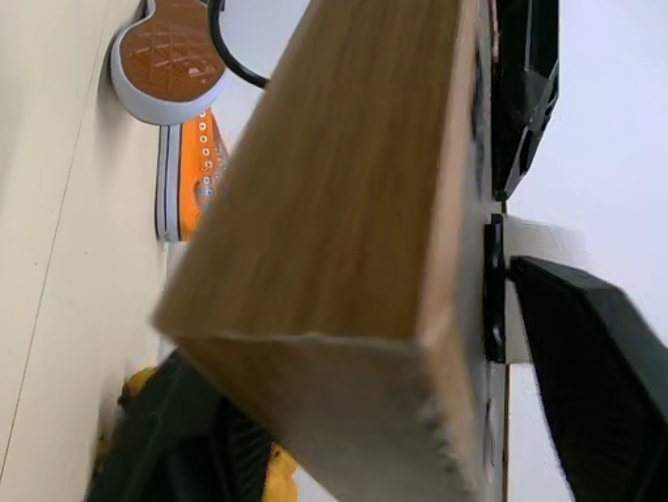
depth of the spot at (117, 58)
The spot at (117, 58) sits about 16.0in away.
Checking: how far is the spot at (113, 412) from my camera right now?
Depth: 18.3in.
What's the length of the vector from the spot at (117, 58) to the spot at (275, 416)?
It's about 16.4in.
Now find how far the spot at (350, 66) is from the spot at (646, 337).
Roughly 2.0in in a straight line.
